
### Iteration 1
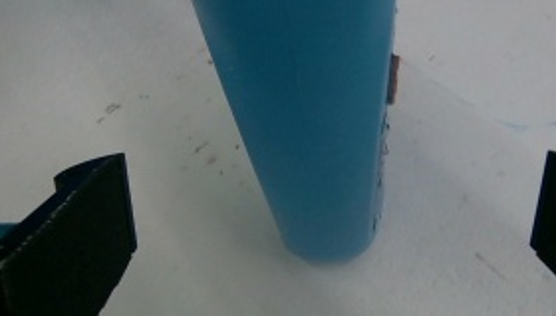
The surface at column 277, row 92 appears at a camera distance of 90 mm.
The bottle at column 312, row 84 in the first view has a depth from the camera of 88 mm.
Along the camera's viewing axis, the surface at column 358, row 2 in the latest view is 74 mm out.

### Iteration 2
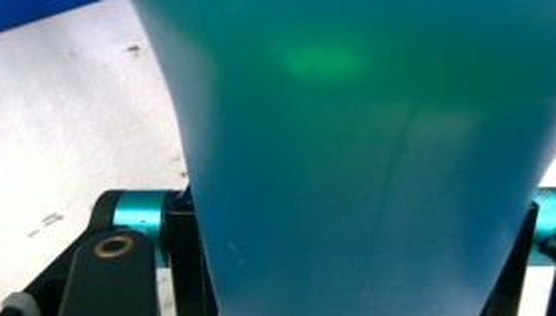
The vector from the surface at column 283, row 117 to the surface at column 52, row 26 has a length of 347 mm.
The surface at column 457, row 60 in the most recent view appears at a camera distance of 40 mm.
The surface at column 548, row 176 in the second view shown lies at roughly 218 mm from the camera.
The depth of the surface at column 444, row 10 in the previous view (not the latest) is 256 mm.
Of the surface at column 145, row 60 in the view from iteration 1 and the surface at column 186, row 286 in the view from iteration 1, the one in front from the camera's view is the surface at column 186, row 286 in the view from iteration 1.
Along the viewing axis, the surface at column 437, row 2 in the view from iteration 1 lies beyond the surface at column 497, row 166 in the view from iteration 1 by 56 mm.
